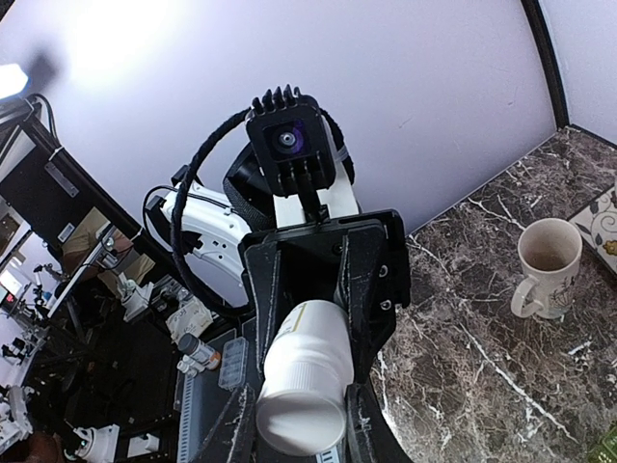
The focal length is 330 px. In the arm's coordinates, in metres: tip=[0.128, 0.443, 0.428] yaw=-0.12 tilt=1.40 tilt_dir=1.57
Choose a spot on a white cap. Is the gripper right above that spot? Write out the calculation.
White cap: at (301, 404)
Going straight down, the gripper lands at: (300, 400)
Gap right in the image ≈ 0.007 m
Gap up in the image ≈ -0.005 m
Image right, in the arm's axes = (cos(yaw), sin(yaw)) = (cos(-0.12), sin(-0.12)) = (0.993, -0.120)
Image up, in the arm's axes = (-sin(yaw), cos(yaw)) = (0.120, 0.993)
Move = gap right × image right + gap up × image up = 0.007 × (0.993, -0.120) + (-0.005) × (0.120, 0.993) = (0.006, -0.006) m
Goal = tip + move = (0.128, 0.443) + (0.006, -0.006) = (0.134, 0.437) m
Distance to move = √(0.006² + (-0.006)²) = 0.008 m
Lined up (within 0.02 m)? 0.008 < 0.02, so yes
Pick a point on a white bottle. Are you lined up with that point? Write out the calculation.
White bottle: at (309, 366)
Going straight down, the gripper lands at: (300, 400)
Gap right in the image ≈ 0.008 m
Gap up in the image ≈ 0.007 m
Image right, in the arm's axes = (cos(yaw), sin(yaw)) = (cos(-0.12), sin(-0.12)) = (0.993, -0.120)
Image up, in the arm's axes = (-sin(yaw), cos(yaw)) = (0.120, 0.993)
Move = gap right × image right + gap up × image up = 0.008 × (0.993, -0.120) + 0.007 × (0.120, 0.993) = (0.009, 0.006) m
Goal = tip + move = (0.128, 0.443) + (0.009, 0.006) = (0.137, 0.449) m
Distance to move = √(0.009² + 0.006²) = 0.011 m
Lined up (within 0.02 m)? 0.011 < 0.02, so yes
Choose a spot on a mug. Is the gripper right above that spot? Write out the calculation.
Mug: at (551, 241)
Going straight down, the gripper lands at: (300, 400)
Gap right in the image ≈ 0.220 m
Gap up in the image ≈ 0.245 m
Image right, in the arm's axes = (cos(yaw), sin(yaw)) = (cos(-0.12), sin(-0.12)) = (0.993, -0.120)
Image up, in the arm's axes = (-sin(yaw), cos(yaw)) = (0.120, 0.993)
Move = gap right × image right + gap up × image up = 0.220 × (0.993, -0.120) + 0.245 × (0.120, 0.993) = (0.248, 0.217) m
Goal = tip + move = (0.128, 0.443) + (0.248, 0.217) = (0.376, 0.660) m
Distance to move = √(0.248² + 0.217²) = 0.330 m
Lined up (within 0.02 m)? 0.330 ≥ 0.02, so no
